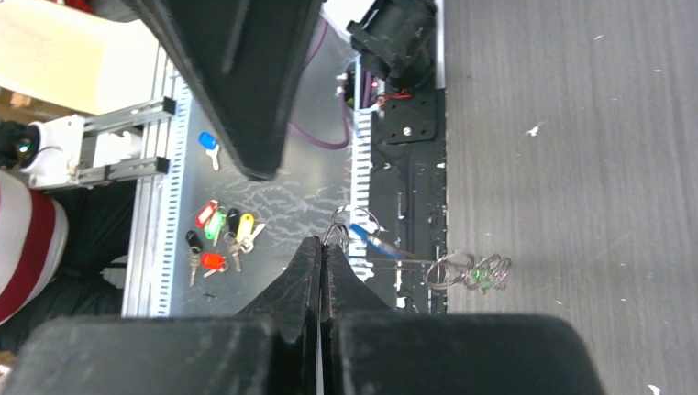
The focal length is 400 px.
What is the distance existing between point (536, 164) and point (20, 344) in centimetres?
101.5

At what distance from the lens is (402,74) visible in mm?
482

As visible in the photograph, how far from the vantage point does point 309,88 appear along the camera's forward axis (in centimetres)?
60.9

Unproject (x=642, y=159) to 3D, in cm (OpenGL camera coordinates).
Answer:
(29.9, 3.9, -41.6)

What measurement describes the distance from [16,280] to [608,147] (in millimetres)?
994

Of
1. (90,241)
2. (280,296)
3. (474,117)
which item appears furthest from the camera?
(90,241)

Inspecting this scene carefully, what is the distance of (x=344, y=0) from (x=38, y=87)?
151.9 centimetres

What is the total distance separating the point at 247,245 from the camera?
60.7 cm

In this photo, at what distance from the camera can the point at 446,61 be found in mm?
523

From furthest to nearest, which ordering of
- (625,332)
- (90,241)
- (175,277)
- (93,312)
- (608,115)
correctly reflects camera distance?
1. (90,241)
2. (93,312)
3. (175,277)
4. (608,115)
5. (625,332)

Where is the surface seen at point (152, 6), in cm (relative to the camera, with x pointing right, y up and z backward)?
(-6.0, 5.8, -11.8)

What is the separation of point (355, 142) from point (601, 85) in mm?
294

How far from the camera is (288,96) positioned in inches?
5.28

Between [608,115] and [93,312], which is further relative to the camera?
[93,312]

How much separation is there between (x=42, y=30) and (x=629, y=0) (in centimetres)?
176.4

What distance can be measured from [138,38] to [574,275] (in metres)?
1.582

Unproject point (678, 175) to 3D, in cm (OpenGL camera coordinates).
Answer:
(32.2, 2.1, -40.1)

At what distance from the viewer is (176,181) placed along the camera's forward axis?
70.2 cm

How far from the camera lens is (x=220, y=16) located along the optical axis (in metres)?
0.122

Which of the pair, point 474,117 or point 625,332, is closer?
point 625,332

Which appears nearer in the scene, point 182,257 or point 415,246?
point 415,246

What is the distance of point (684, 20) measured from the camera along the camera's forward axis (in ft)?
1.379

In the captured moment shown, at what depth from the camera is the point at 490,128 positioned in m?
0.485
